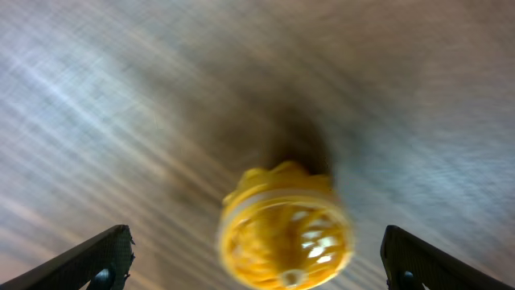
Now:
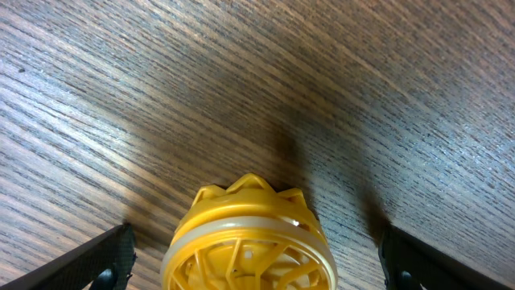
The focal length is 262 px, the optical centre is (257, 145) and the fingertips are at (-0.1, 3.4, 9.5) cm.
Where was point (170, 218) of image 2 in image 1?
[207, 186]
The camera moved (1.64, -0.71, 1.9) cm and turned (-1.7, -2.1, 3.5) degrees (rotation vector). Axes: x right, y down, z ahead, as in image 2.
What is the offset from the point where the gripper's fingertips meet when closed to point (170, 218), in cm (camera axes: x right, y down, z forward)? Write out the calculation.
Match in image 1: (207, 186)
Lens distortion: small
Without the rotation = (207, 186) rotated by (1.7, 2.1, -3.5) degrees = (219, 180)
Parallax in x = 219 - 170 = 49 px
Pixels from centre = 219 - 257 = -38 px
Depth = (focal length · move right - pixels from centre · move ahead) / parallax = (262 · 1.64 - (-38) · 1.9) / 49 = (429.68 - (-72.2)) / 49 = 501.88 / 49 = 10.2 cm
Right of the camera = (x - centre x) · depth / focal length = (170 - 257) · 10.2 / 262 = -3.4 cm
Down from the camera = (y - centre y) · depth / focal length = (218 - 145) · 10.2 / 262 = 2.8 cm
From the fingertips = (right, down, depth) - fingertips = (-3.4, 2.8, 10.2) - (-0.1, 3.4, 9.5) = (-3.3, -0.6, 0.7) cm
Between the fingers? maybe
